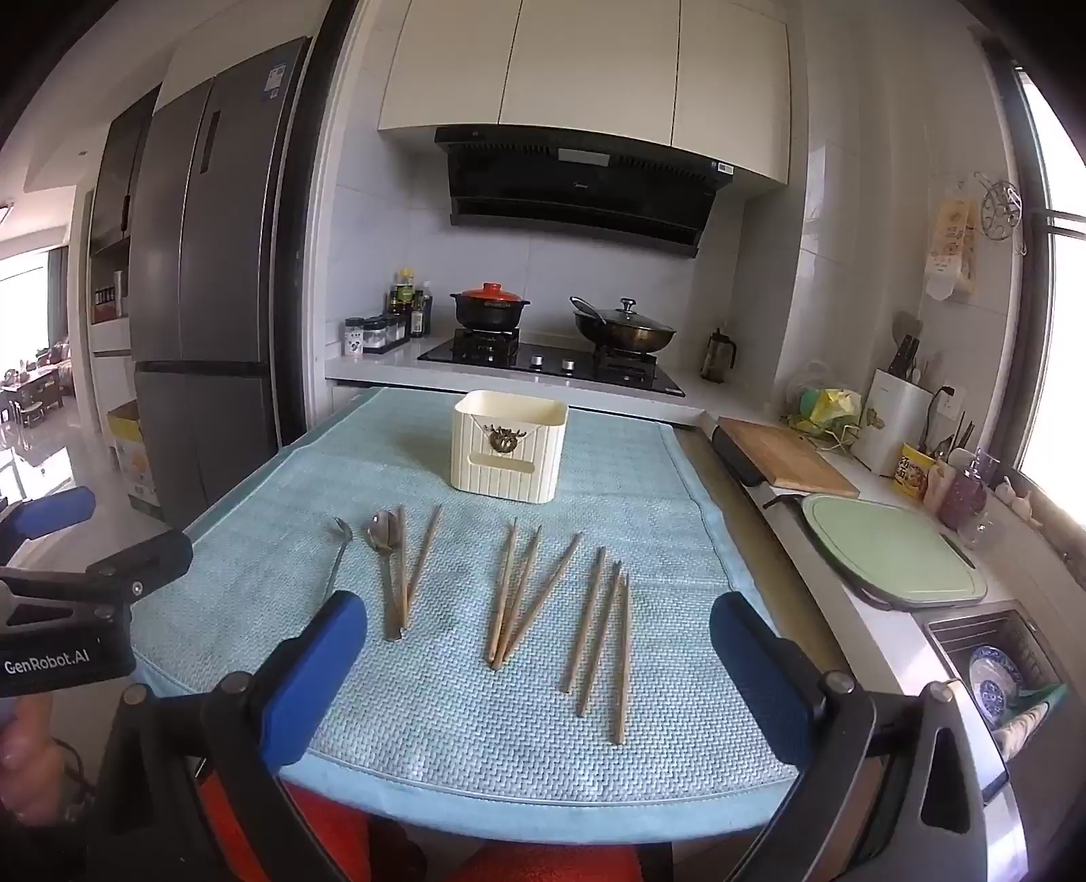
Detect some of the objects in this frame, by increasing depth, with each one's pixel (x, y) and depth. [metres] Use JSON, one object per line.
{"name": "metal spoon", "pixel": [383, 532], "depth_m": 0.488}
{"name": "cream plastic container", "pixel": [505, 445], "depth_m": 0.588}
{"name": "wooden cutting board", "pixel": [786, 459], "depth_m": 0.709}
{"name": "black range hood", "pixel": [594, 184], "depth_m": 1.119}
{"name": "black pot with orange lid", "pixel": [489, 307], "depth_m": 1.176}
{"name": "black gas stove", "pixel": [498, 350], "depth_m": 1.233}

